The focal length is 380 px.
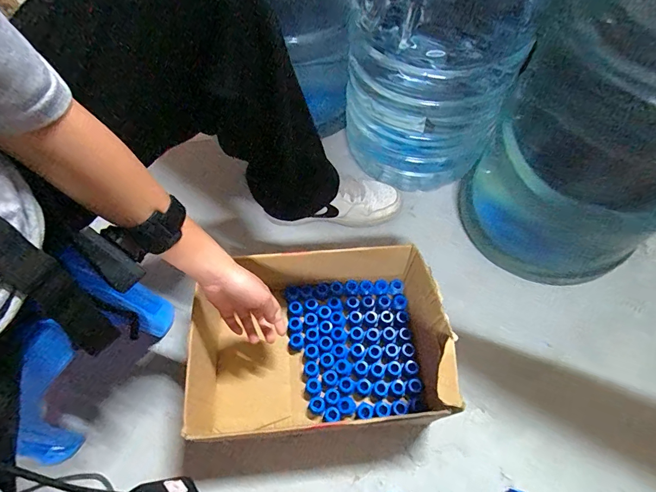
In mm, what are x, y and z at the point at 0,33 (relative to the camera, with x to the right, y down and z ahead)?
(-194, -126, 226)

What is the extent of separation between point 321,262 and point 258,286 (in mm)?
122

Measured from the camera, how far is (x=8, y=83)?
23.9 cm

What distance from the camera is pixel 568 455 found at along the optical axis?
50.5cm

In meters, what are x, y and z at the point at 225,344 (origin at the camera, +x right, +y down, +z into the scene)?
(-0.153, 0.146, 0.565)

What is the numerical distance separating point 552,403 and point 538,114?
397 millimetres

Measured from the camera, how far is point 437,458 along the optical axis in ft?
1.651

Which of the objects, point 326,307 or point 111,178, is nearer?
point 111,178

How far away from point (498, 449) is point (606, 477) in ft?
0.436

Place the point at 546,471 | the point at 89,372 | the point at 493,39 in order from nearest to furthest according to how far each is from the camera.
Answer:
1. the point at 493,39
2. the point at 546,471
3. the point at 89,372

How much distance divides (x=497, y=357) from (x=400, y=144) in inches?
13.82

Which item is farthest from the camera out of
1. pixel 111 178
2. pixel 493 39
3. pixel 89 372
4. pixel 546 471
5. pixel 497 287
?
pixel 497 287

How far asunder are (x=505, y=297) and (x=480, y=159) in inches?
8.82

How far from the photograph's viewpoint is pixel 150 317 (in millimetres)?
557

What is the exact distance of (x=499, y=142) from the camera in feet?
1.869

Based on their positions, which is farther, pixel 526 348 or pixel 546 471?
pixel 526 348

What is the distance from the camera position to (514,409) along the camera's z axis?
535 mm

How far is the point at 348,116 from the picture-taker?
2.124 ft

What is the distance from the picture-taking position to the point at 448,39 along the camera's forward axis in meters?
0.444

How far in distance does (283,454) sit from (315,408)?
76 mm

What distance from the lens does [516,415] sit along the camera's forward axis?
530 mm

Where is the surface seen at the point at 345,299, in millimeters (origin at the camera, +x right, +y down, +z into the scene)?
(27, 83, 591)

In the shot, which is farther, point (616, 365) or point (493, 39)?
point (616, 365)
